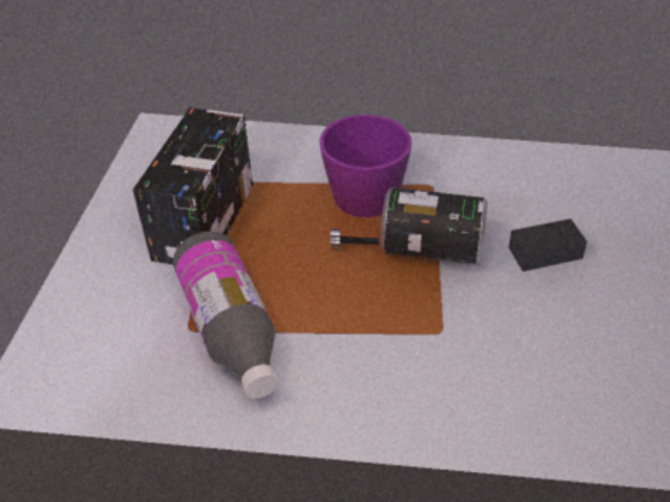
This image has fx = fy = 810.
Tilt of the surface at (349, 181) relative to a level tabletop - 81 deg
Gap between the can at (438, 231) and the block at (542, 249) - 30 mm
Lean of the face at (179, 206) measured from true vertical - 0 deg
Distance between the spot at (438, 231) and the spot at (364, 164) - 184 mm
